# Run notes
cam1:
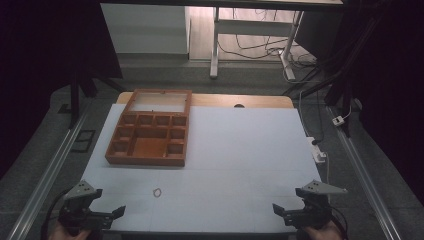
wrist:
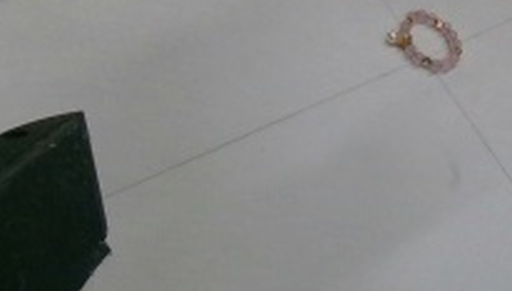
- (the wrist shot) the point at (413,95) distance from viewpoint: 0.204 m.
